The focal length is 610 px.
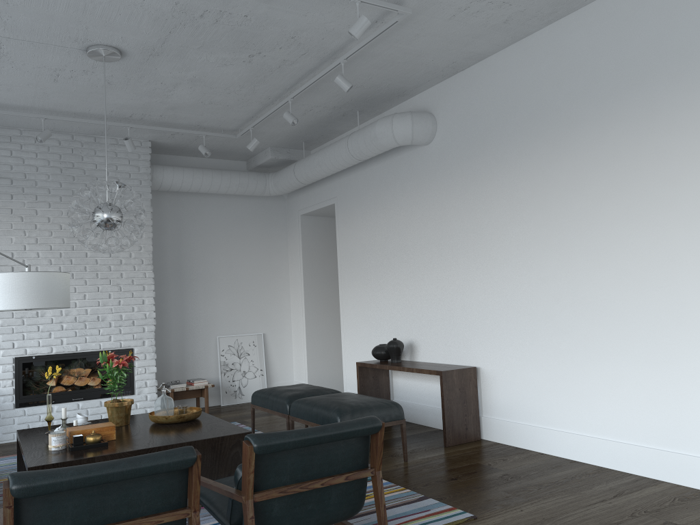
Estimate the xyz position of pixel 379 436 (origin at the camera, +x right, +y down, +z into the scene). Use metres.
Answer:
(0.13, 0.78, 2.73)

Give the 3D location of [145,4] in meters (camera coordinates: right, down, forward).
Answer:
(-1.33, -1.69, 3.96)

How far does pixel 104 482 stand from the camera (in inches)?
83.3

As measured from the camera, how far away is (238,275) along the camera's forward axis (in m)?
8.07

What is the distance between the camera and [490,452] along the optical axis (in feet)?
15.5

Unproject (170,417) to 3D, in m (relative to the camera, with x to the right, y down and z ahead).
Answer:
(-1.29, 1.11, 4.35)

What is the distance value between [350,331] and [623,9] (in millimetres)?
4325

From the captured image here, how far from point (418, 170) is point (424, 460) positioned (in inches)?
109

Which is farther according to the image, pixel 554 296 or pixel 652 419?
pixel 554 296

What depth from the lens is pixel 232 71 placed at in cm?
514

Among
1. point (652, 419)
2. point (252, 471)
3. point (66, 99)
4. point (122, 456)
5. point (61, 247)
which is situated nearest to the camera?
point (252, 471)

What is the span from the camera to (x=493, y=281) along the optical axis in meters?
5.08

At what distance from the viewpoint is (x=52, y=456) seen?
3557mm

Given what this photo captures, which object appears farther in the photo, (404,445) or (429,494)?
(404,445)

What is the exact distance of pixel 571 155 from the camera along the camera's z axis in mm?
4393

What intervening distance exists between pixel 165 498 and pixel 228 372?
5.62 meters

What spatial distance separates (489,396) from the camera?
5.13 meters

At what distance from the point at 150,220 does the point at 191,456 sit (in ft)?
16.9

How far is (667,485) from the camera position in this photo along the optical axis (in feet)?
12.2

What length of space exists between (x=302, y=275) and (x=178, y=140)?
235 cm

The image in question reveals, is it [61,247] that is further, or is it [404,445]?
[61,247]

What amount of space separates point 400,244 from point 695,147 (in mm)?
3058

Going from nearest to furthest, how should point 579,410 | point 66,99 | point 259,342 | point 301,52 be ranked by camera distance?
1. point 579,410
2. point 301,52
3. point 66,99
4. point 259,342
